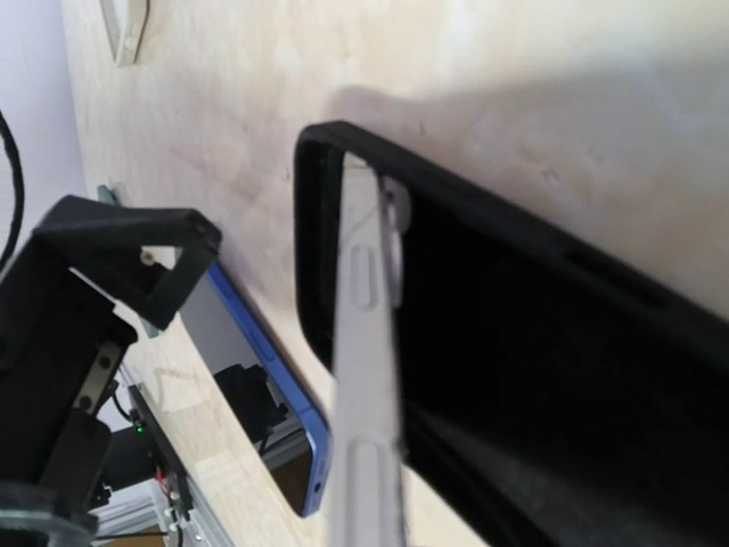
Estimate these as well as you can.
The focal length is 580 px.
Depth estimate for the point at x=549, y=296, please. 10.6 centimeters
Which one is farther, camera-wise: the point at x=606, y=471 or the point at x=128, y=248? the point at x=128, y=248
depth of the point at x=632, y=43 8.3 centimeters
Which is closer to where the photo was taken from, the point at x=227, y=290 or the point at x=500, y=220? the point at x=500, y=220
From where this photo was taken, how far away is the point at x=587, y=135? 9.5 centimeters
